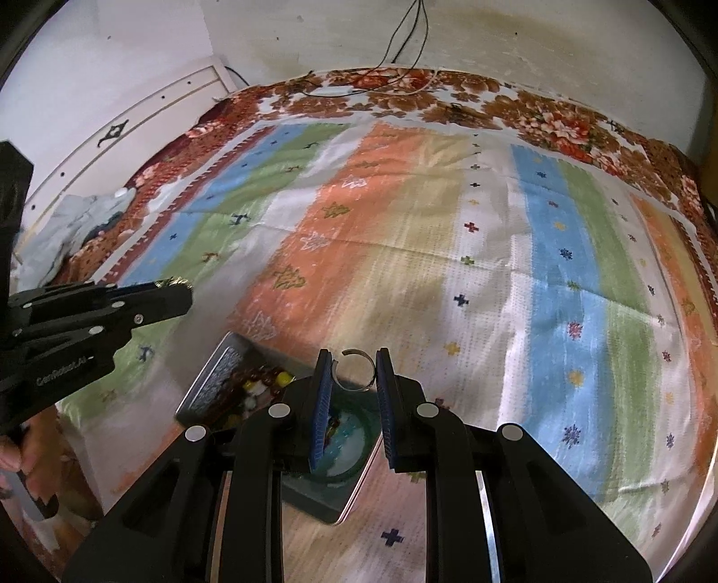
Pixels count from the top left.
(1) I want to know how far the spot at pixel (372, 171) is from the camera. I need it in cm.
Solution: 44.1
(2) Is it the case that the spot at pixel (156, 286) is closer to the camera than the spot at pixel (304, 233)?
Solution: Yes
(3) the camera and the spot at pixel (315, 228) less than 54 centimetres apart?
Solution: Yes
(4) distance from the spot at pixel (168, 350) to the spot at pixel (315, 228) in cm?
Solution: 25.0
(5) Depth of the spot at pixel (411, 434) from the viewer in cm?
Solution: 7.1
